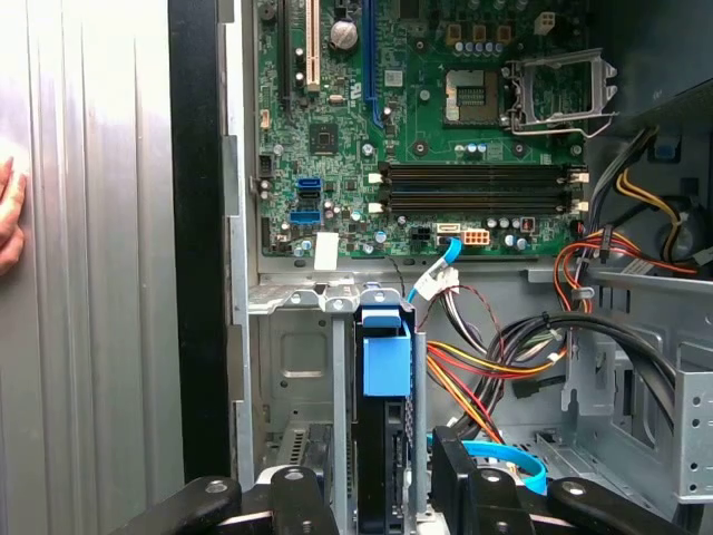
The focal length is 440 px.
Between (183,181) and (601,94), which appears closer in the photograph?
(183,181)

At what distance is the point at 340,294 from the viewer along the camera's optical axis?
0.666ft

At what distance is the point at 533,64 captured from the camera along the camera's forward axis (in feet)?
1.045

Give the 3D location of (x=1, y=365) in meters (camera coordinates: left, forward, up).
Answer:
(0.280, 0.344, -0.072)

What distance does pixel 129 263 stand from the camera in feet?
1.131

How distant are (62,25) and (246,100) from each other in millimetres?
168

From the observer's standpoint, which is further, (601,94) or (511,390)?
(511,390)

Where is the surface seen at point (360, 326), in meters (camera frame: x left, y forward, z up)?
(-0.002, 0.195, -0.023)

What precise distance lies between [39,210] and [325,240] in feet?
0.786

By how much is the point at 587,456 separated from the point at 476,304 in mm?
139

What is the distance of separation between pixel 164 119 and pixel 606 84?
1.074ft

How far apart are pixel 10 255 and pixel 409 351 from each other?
316 millimetres

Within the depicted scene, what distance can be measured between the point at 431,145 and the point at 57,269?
305mm

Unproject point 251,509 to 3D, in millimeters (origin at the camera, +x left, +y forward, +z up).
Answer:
(24, 101, -54)

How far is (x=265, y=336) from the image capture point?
0.346 metres

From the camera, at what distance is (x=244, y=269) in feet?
0.588

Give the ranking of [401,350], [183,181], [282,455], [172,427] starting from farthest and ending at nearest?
[172,427] > [282,455] > [401,350] > [183,181]

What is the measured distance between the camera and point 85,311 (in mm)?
346

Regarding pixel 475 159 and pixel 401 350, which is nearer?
pixel 401 350

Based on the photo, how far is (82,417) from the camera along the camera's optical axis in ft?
1.150

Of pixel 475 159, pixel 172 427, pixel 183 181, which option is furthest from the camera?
pixel 172 427

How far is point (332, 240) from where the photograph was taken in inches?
10.71

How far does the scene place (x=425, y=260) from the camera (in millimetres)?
341
